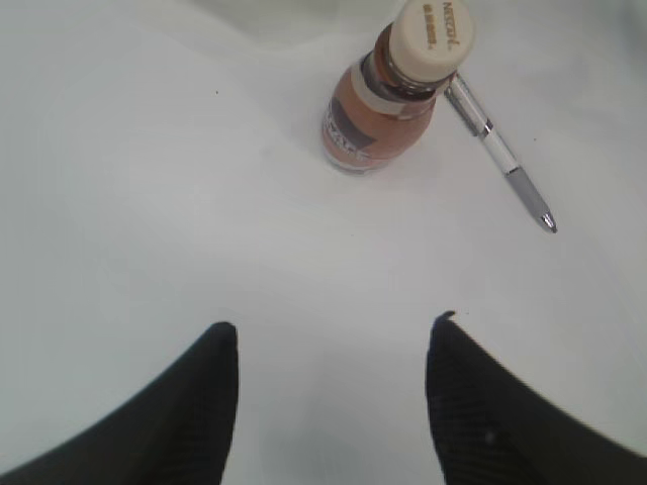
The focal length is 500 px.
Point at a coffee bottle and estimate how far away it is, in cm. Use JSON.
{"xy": [389, 96], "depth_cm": 23.1}
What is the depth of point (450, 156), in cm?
36.7
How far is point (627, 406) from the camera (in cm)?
37.1
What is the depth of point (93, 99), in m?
0.339
